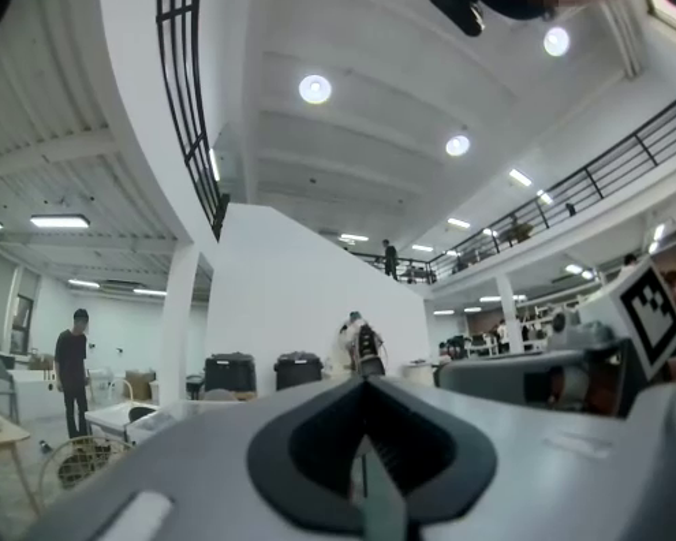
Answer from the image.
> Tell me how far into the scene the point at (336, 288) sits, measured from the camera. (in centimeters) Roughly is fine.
362 cm
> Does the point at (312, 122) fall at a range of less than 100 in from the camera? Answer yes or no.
No
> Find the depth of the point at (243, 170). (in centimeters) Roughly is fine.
455 cm
